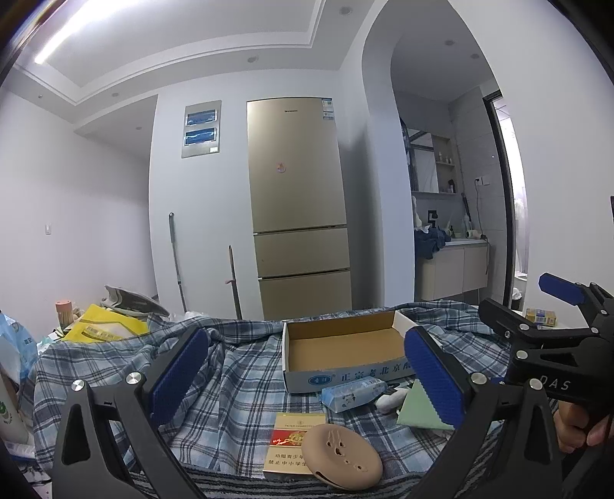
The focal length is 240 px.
**Along the viewing direction, how far away is the surface at 388,309 in cm?**
52

**What distance separates the surface at 492,258 from the camera in cm?**
167

**What's farther from the viewpoint: the surface at 258,124 or the surface at 318,359?**
surface at 258,124

**Camera-to-surface at 416,433 range in cm?**
19

**What is the distance between the camera and the surface at 426,193 in cm?**
187

**I need to know if the surface at 425,236 is closer than 400 centimeters to the camera.**
yes

**Distance from the surface at 388,309 to the surface at 416,433 in cm?**
35

